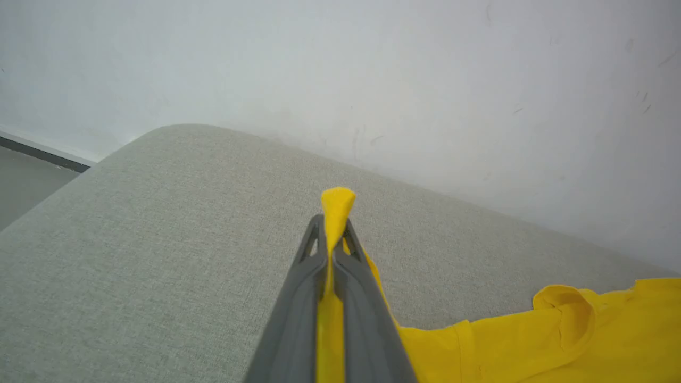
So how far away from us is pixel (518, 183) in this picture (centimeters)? Approx. 50.3 centimeters
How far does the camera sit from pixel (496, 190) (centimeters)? Approx. 52.0 centimeters
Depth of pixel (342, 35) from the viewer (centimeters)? Approx. 40.2 centimeters
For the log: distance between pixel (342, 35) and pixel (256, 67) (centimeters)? Approx. 16.0 centimeters
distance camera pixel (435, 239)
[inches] Approx. 11.9 inches
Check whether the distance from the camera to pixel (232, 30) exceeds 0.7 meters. No
